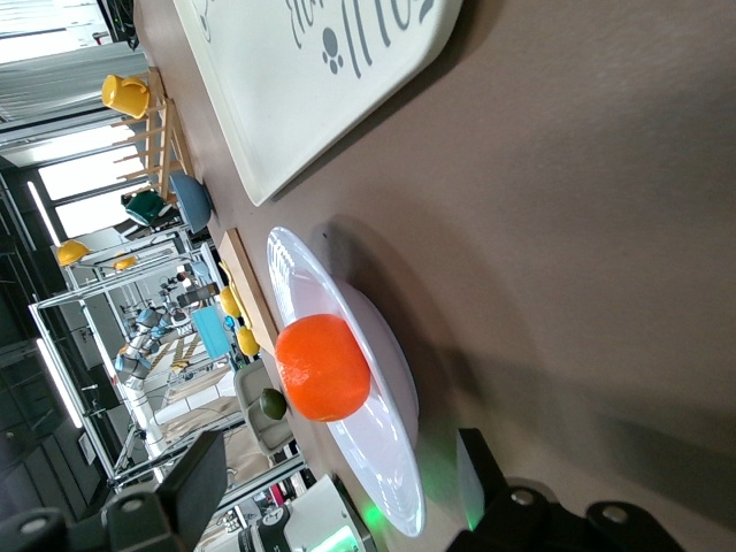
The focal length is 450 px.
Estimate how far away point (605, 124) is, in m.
0.105
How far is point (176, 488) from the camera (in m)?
0.115
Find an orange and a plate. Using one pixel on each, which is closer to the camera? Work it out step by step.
Orange: pixel (320, 361), depth ≈ 27.7 cm
Plate: pixel (376, 437), depth ≈ 33.7 cm
Depths: 27.7 < 33.7
Answer: orange
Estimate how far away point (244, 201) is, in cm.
58.8
